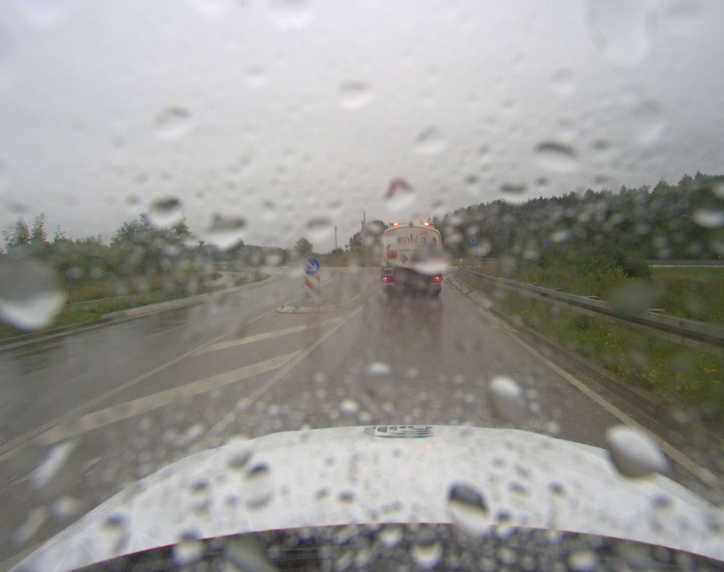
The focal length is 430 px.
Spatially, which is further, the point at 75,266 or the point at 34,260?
the point at 75,266

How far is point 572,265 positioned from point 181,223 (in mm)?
31057

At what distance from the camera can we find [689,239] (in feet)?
199

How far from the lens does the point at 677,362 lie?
403 cm

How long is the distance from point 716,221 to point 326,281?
7051cm

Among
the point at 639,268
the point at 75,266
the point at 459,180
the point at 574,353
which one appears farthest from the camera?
the point at 639,268

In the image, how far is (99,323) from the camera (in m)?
12.7

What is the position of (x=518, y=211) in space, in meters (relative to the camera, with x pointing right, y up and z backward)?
(28.71, 13.49, -75.60)

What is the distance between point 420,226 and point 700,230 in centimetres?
6577

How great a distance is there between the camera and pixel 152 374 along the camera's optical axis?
21.0ft

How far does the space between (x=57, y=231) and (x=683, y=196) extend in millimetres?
76903

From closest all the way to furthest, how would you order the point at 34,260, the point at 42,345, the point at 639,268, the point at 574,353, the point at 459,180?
1. the point at 574,353
2. the point at 42,345
3. the point at 459,180
4. the point at 34,260
5. the point at 639,268

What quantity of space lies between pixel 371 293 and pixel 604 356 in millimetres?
9099

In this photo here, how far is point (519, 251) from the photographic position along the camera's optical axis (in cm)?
3278

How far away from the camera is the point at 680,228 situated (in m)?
61.8

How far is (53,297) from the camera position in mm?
18311

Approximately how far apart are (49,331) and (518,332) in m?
11.2

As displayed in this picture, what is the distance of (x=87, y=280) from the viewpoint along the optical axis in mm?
24617

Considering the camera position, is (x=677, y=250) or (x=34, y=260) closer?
(x=34, y=260)

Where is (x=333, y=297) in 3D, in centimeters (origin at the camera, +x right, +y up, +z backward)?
(-89, -36, -1411)

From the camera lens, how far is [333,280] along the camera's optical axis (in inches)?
557

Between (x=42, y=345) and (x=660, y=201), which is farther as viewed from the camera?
(x=660, y=201)

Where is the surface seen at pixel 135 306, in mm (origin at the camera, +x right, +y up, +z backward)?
(-7956, -694, -15753)
